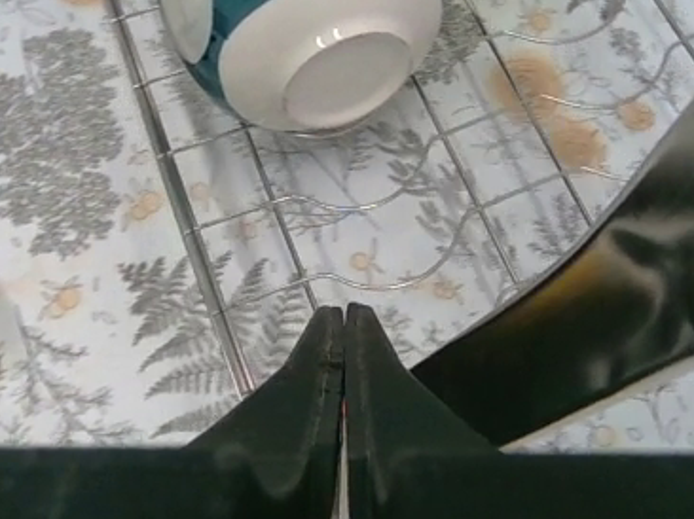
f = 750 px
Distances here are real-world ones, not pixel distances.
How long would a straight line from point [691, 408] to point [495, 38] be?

20.8 centimetres

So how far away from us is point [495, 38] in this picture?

39.3 centimetres

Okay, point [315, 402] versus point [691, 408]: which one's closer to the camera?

Point [315, 402]

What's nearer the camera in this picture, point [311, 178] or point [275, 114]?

Point [275, 114]

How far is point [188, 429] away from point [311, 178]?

13.2 centimetres

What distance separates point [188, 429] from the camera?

33.5 centimetres

